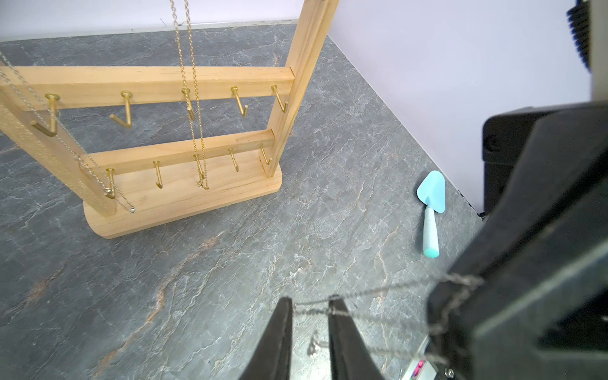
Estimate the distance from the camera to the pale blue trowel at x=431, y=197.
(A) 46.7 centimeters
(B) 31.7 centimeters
(A)
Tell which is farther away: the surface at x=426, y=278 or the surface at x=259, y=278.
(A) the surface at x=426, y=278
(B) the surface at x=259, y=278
(A)
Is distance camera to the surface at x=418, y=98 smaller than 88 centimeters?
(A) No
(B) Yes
(B)
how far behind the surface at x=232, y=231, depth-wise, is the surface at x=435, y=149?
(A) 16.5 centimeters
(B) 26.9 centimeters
(B)
